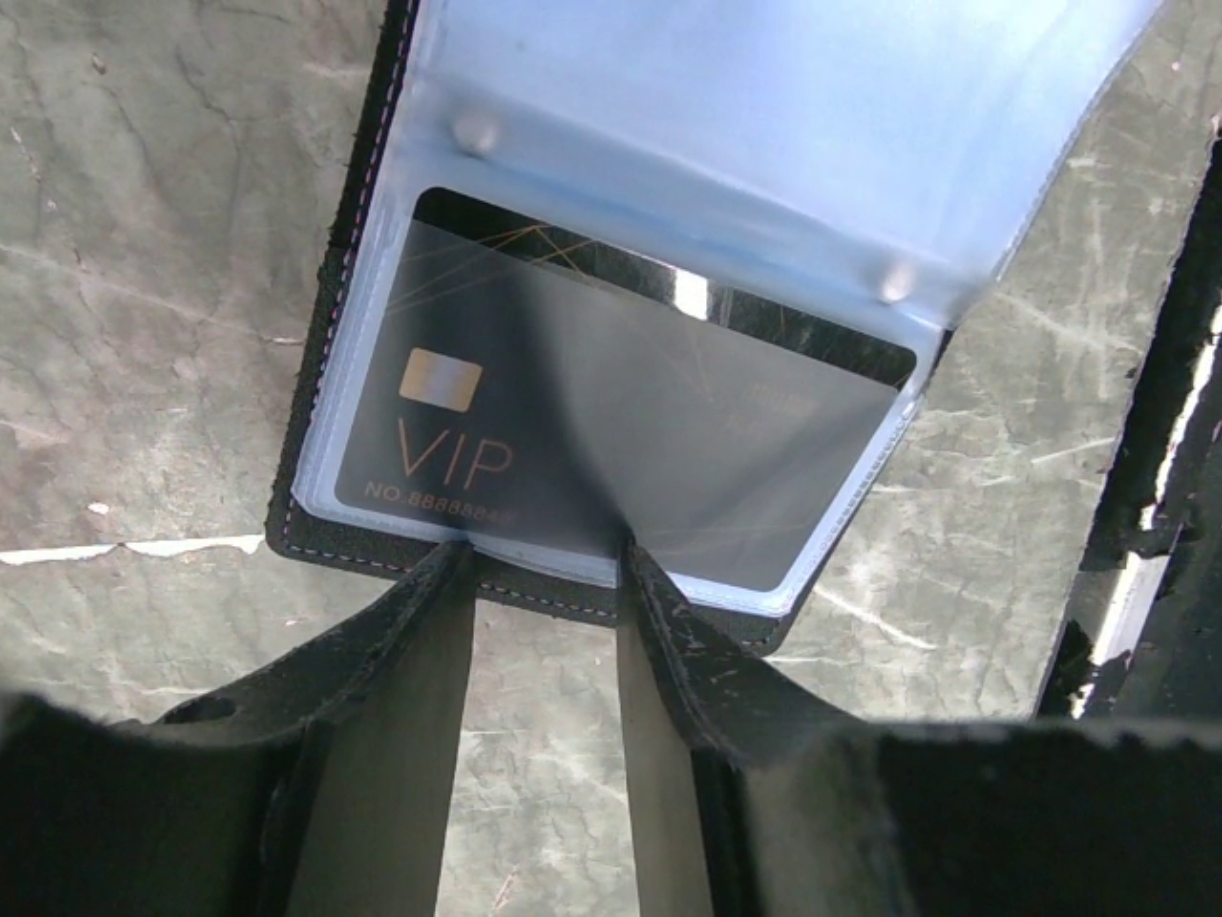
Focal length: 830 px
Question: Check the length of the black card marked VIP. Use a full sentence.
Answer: The maximum extent of the black card marked VIP is roughly 84 millimeters.

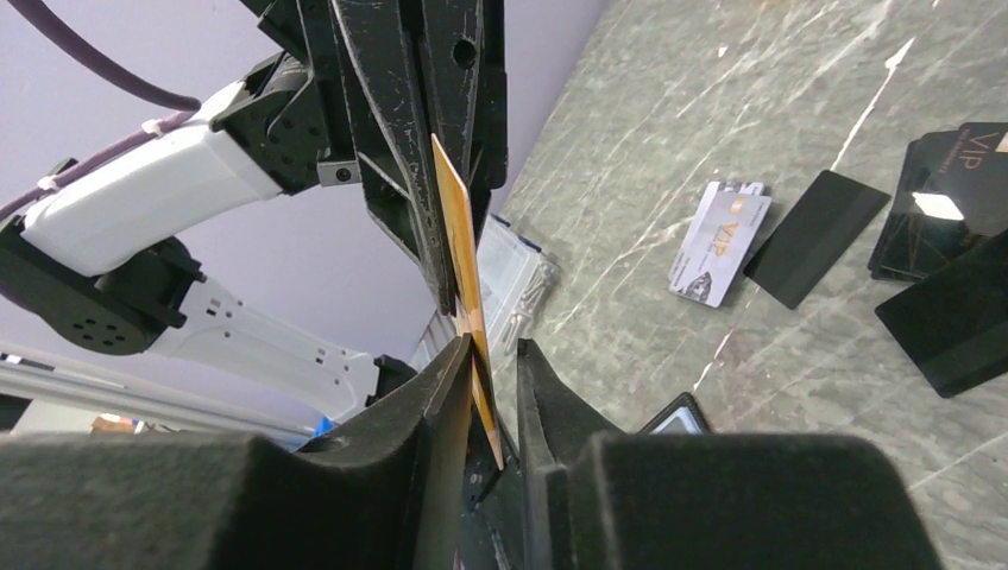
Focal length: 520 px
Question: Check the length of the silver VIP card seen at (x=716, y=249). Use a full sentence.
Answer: The maximum extent of the silver VIP card seen at (x=716, y=249) is roughly 85 millimeters.

